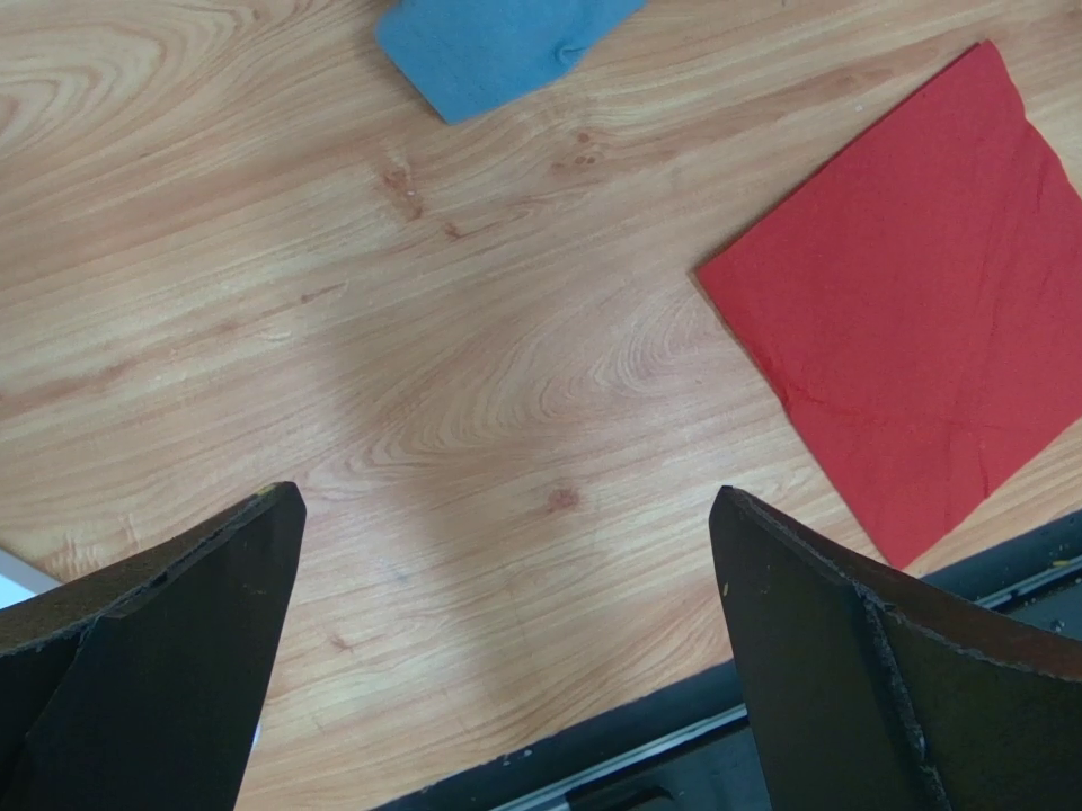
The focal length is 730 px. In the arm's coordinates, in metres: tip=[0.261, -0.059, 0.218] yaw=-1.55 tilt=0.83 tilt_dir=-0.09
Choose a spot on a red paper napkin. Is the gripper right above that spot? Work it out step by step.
Red paper napkin: pixel (922, 296)
Going straight down, the gripper lands at: (456, 427)
Error right in the picture ≈ 0.245 m
Error up in the picture ≈ 0.069 m
Picture right, in the arm's axes = (cos(yaw), sin(yaw)) = (cos(-1.55), sin(-1.55)) = (0.021, -1.000)
Picture up, in the arm's axes = (-sin(yaw), cos(yaw)) = (1.000, 0.021)
Move = error right * picture right + error up * picture up = 0.245 * (0.021, -1.000) + 0.069 * (1.000, 0.021) = (0.074, -0.244) m
New position = tip + move = (0.261, -0.059) + (0.074, -0.244) = (0.335, -0.303) m
Distance to move = sqrt(0.074^2 + (-0.244)^2) = 0.255 m
Lined up (within 0.02 m)? 0.255 >= 0.02, so no
